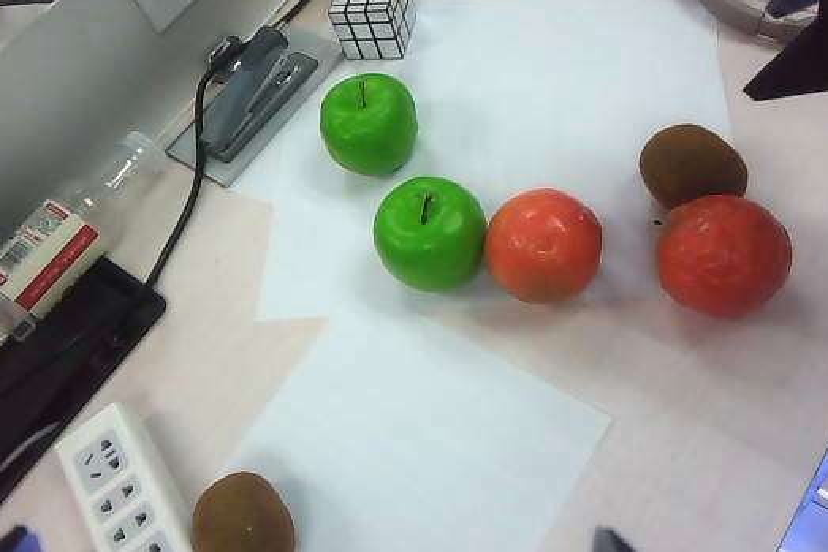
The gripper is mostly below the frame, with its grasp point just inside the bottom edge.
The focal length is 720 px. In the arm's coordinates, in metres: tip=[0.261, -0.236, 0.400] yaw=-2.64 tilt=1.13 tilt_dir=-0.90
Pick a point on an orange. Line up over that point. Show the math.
Orange: pixel (545, 245)
Where the gripper would land: below the picture
Gap right in the picture ~ 0.015 m
Gap up in the picture ~ 0.237 m
Picture right, in the arm's axes = (cos(yaw), sin(yaw)) = (cos(-2.64), sin(-2.64)) = (-0.877, -0.481)
Picture up, in the arm's axes = (-sin(yaw), cos(yaw)) = (0.481, -0.877)
Move = gap right * picture right + gap up * picture up = 0.015 * (-0.877, -0.481) + 0.237 * (0.481, -0.877) = (0.101, -0.215) m
Goal = tip + move = (0.261, -0.236) + (0.101, -0.215) = (0.362, -0.451) m
Distance to move = sqrt(0.101**2 + (-0.215)**2) = 0.238 m
Lined up before the move (within 0.02 m)? 0.238 >= 0.02, so no
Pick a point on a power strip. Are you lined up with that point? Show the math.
Power strip: pixel (129, 510)
Where the gripper would land: below the picture
Gap right in the picture ~ -0.276 m
Gap up in the picture ~ 0.101 m
Picture right, in the arm's axes = (cos(yaw), sin(yaw)) = (cos(-2.64), sin(-2.64)) = (-0.877, -0.481)
Picture up, in the arm's axes = (-sin(yaw), cos(yaw)) = (0.481, -0.877)
Move = gap right * picture right + gap up * picture up = -0.276 * (-0.877, -0.481) + 0.101 * (0.481, -0.877) = (0.291, 0.044) m
Goal = tip + move = (0.261, -0.236) + (0.291, 0.044) = (0.552, -0.192) m
Distance to move = sqrt(0.291**2 + 0.044**2) = 0.294 m
Lined up (within 0.02 m)? 0.294 >= 0.02, so no
